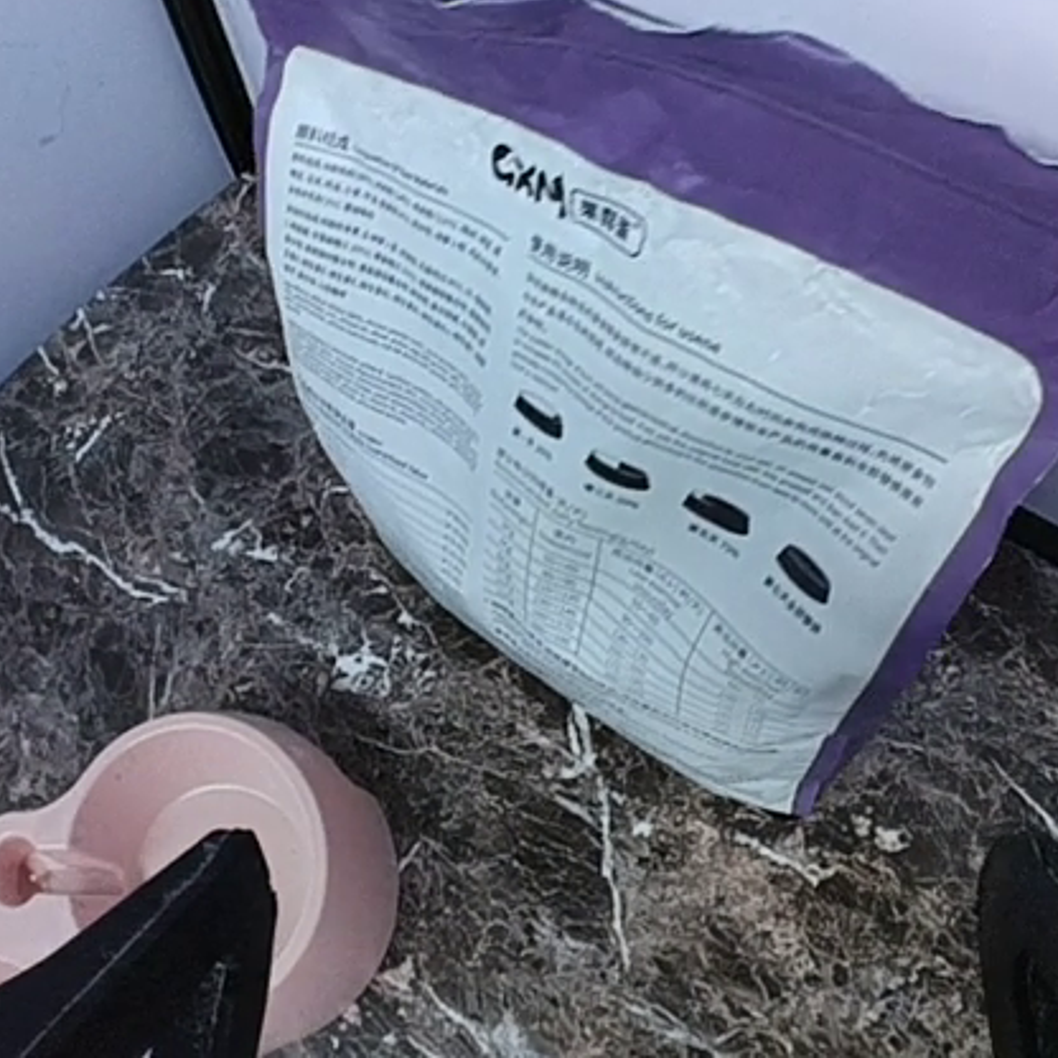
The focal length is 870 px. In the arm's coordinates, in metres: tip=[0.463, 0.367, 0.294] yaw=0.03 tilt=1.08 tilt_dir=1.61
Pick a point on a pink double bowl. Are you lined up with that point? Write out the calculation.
Pink double bowl: pixel (184, 776)
Going straight down, the gripper lands at: (651, 975)
Gap right in the picture ≈ -0.216 m
Gap up in the picture ≈ 0.075 m
Picture right, in the arm's axes = (cos(yaw), sin(yaw)) = (cos(0.03), sin(0.03)) = (1.000, 0.030)
Picture up, in the arm's axes = (-sin(yaw), cos(yaw)) = (-0.030, 1.000)
Move = gap right · picture right + gap up · picture up = -0.216 · (1.000, 0.030) + 0.075 · (-0.030, 1.000) = (-0.218, 0.069) m
Target = tip + move = (0.463, 0.367) + (-0.218, 0.069) = (0.245, 0.436) m
Length of the move = √((-0.218)² + 0.069²) = 0.229 m
Lined up (within 0.02 m)? 0.229 ≥ 0.02, so no
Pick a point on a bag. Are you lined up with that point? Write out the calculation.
Bag: pixel (693, 344)
Going straight down, the gripper lands at: (651, 975)
Gap right in the picture ≈ 0.014 m
Gap up in the picture ≈ 0.120 m
Picture right, in the arm's axes = (cos(yaw), sin(yaw)) = (cos(0.03), sin(0.03)) = (1.000, 0.030)
Picture up, in the arm's axes = (-sin(yaw), cos(yaw)) = (-0.030, 1.000)
Move = gap right · picture right + gap up · picture up = 0.014 · (1.000, 0.030) + 0.120 · (-0.030, 1.000) = (0.010, 0.120) m
Target = tip + move = (0.463, 0.367) + (0.010, 0.120) = (0.473, 0.487) m
Length of the move = √(0.010² + 0.120²) = 0.120 m
Lined up (within 0.02 m)? 0.120 ≥ 0.02, so no
